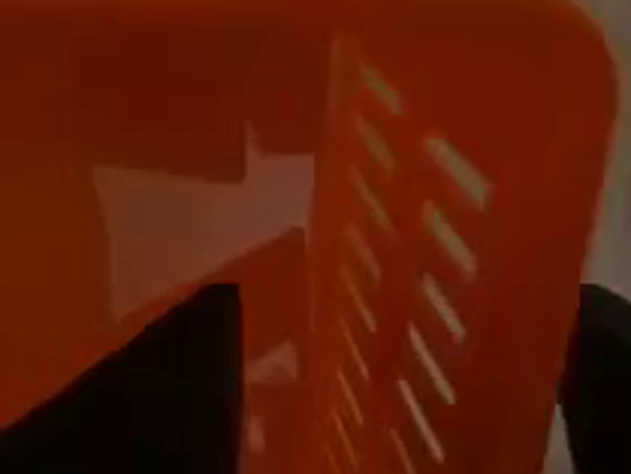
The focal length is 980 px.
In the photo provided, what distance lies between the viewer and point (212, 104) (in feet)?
0.437

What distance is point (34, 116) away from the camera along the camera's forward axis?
0.133 meters

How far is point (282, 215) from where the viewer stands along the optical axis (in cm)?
14.0

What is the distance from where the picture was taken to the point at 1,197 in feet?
0.451

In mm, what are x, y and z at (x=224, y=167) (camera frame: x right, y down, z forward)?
(-13, -10, 137)

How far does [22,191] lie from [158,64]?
0.027 meters

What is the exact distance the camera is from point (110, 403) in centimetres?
7.4

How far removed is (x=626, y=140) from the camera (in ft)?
0.490

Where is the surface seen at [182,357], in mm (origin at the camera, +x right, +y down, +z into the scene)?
(-11, 10, 83)

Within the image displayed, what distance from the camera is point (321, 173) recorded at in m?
0.135

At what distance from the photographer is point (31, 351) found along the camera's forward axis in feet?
0.491

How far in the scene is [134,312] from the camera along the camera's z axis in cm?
14.9

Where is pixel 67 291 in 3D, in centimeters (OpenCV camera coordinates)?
(-3.6, 0.8, 14.5)
